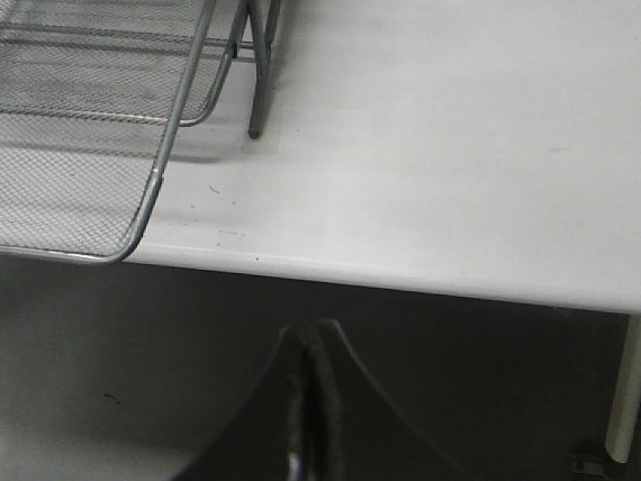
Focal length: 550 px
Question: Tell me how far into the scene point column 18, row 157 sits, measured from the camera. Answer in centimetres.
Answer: 45.8 centimetres

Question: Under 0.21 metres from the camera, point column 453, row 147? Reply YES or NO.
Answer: NO

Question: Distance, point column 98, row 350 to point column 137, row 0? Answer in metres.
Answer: 0.837 metres

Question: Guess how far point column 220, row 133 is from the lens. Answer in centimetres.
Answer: 46.3 centimetres

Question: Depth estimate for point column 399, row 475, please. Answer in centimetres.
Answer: 6.5 centimetres

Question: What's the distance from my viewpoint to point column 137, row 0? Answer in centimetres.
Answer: 52.9 centimetres

